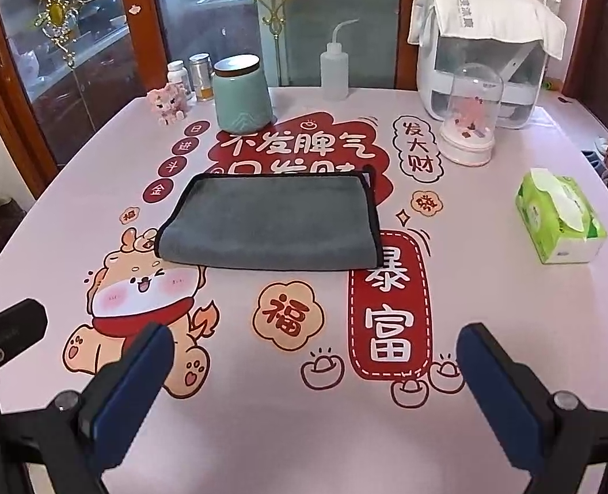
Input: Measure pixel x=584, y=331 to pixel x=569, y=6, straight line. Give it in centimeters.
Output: Best guess: 334.0 cm.
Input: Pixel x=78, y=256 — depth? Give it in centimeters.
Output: Its depth is about 47.9 cm.
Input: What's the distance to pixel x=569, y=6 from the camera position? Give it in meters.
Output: Roughly 1.873 m.
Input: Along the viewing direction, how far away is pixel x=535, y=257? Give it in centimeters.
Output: Pixel x=535, y=257 sits about 42.2 cm away.
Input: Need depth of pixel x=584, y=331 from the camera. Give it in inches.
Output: The camera is 13.3 in from pixel x=584, y=331.
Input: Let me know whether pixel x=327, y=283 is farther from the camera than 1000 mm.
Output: no
